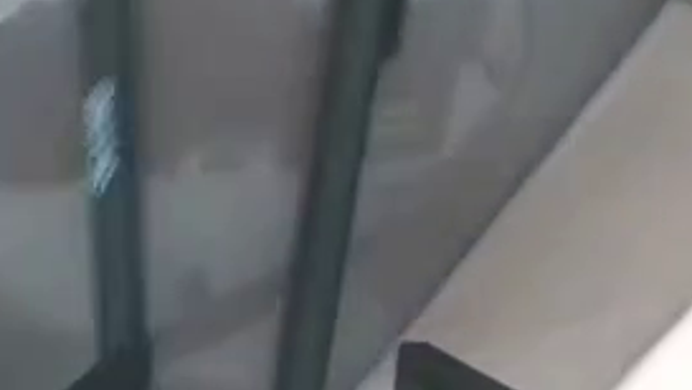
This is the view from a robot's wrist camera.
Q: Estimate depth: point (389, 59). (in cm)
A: approximately 17 cm
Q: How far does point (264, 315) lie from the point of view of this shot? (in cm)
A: approximately 18 cm
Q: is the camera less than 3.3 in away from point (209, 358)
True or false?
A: false
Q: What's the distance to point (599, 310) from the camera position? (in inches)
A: approximately 8 in
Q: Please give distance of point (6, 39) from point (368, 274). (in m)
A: approximately 0.09 m
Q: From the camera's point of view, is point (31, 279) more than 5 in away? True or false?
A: true
